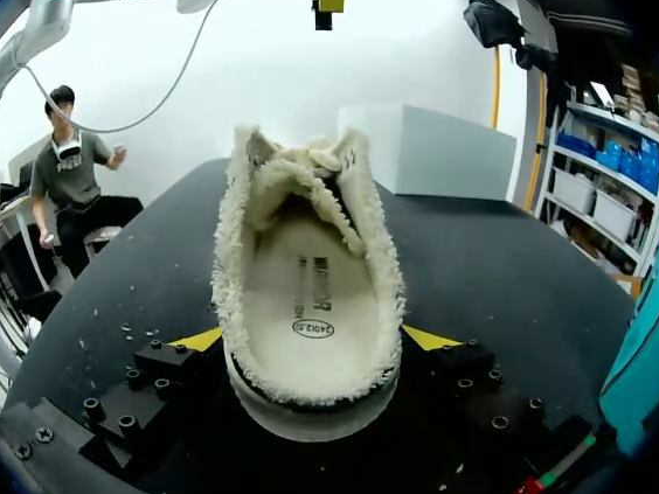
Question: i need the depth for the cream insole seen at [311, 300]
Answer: 115 mm

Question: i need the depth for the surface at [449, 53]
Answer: 1192 mm

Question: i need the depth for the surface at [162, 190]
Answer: 1356 mm

